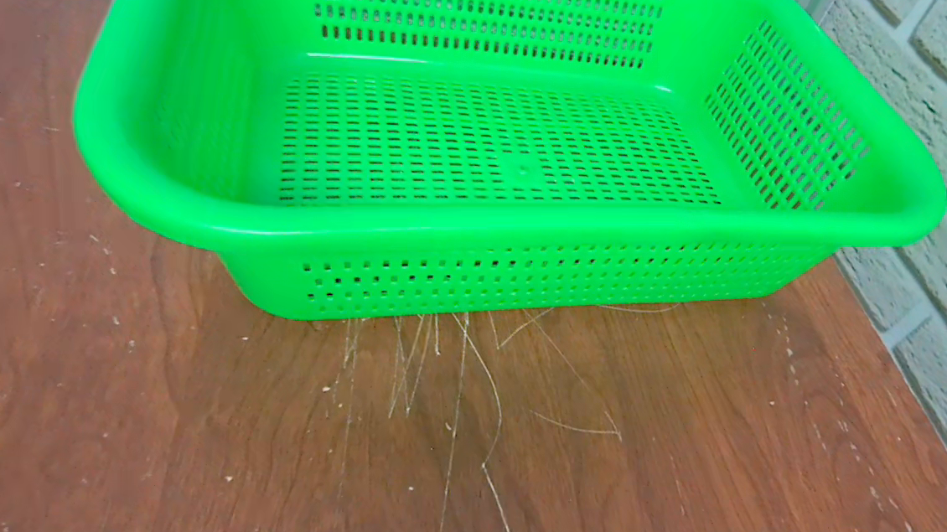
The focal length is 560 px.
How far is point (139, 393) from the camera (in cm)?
22.1
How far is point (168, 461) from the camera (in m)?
0.209
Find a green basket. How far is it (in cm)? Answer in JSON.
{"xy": [504, 235], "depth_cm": 20.6}
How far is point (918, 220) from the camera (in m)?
0.263
